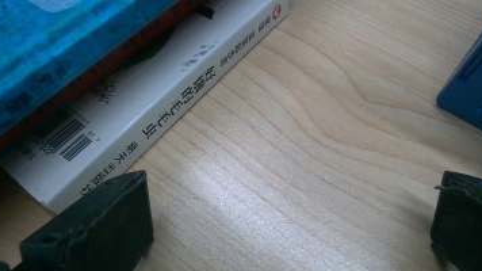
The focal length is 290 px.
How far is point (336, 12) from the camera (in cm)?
14.7
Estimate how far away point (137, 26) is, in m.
0.10
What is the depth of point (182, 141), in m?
0.11
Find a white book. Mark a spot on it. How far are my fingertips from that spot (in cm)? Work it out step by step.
Where the fingertips would meet: pixel (287, 185), depth ≈ 11.2 cm
White book: pixel (148, 102), depth ≈ 10.5 cm
Forward = object depth − fingertip depth = 10.5 − 11.2 = -0.7 cm
Right of the fingertips ≈ -5.0 cm
Down from the fingertips ≈ -3.0 cm
Straight-line distance = √(forward² + right² + down²) = √((-0.7)² + (-5.0)² + (-3.0)²) = 5.9 cm
